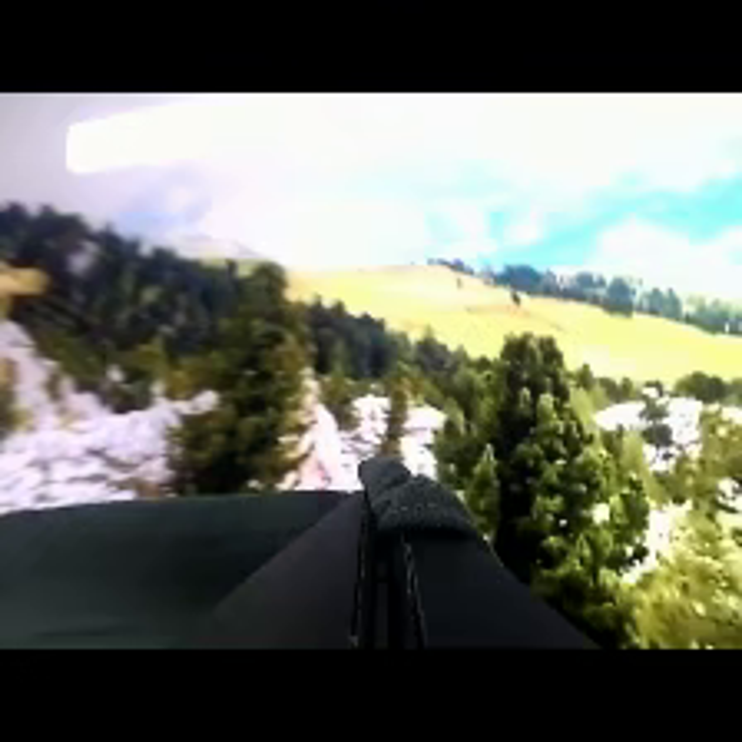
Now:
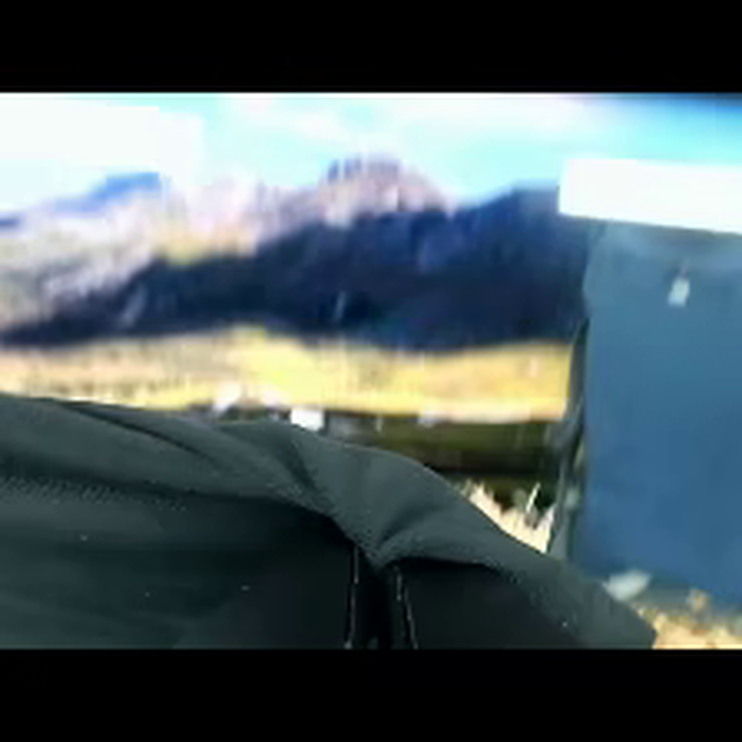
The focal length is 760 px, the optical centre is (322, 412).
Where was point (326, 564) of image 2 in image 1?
on the gripper
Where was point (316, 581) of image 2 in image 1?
on the gripper
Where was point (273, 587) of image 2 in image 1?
on the gripper
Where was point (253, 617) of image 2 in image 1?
on the gripper
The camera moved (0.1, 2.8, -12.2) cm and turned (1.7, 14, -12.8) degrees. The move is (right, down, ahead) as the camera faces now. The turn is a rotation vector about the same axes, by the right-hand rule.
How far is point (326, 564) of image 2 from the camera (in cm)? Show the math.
Same point in image 1: it moves with the camera, so can't triangulate
Estimated depth ≈ 13.1 cm
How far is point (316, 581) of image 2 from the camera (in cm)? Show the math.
Same point in image 1: it moves with the camera, so can't triangulate
Estimated depth ≈ 12.4 cm
